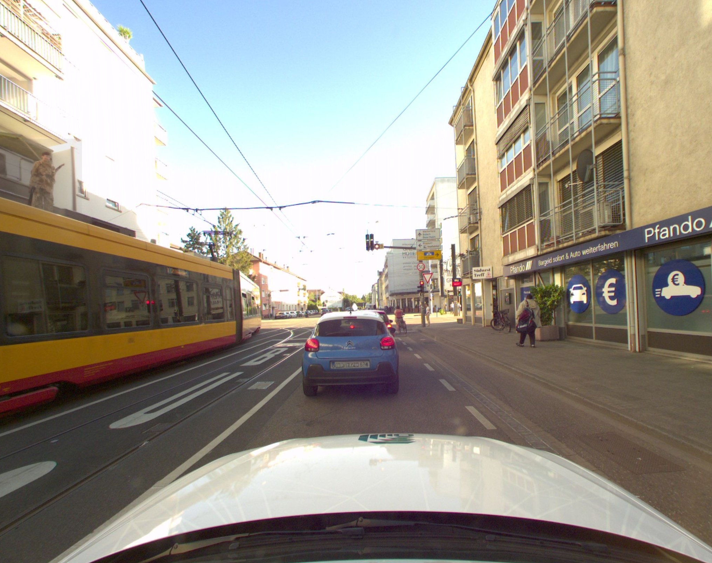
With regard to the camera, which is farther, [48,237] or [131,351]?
[131,351]

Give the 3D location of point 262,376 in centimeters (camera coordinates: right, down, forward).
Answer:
(-213, 218, 789)

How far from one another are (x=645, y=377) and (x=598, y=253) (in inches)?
162

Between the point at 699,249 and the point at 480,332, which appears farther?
the point at 480,332

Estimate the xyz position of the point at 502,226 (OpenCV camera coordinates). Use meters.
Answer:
(6.39, -2.33, 14.32)

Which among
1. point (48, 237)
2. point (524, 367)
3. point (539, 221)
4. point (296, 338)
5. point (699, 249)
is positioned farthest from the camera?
point (296, 338)

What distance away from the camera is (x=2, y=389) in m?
5.05

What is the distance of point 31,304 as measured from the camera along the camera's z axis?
18.3 feet

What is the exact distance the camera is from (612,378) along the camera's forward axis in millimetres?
5482

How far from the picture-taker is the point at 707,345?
6056 millimetres

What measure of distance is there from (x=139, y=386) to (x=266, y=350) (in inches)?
229

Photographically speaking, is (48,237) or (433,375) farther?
(433,375)

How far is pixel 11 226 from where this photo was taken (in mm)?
5425

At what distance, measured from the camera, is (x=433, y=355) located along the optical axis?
34.1 ft

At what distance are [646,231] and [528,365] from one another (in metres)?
3.78

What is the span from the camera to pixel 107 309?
718cm

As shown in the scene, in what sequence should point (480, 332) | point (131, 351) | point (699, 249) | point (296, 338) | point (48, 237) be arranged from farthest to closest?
point (296, 338), point (480, 332), point (699, 249), point (131, 351), point (48, 237)

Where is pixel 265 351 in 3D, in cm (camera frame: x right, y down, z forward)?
(-324, 256, 1250)

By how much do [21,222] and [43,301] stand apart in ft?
4.05

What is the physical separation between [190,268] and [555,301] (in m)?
11.7

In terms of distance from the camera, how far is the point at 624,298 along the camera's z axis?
8.20 metres

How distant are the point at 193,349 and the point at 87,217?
173 inches

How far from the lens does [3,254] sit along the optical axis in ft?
17.1
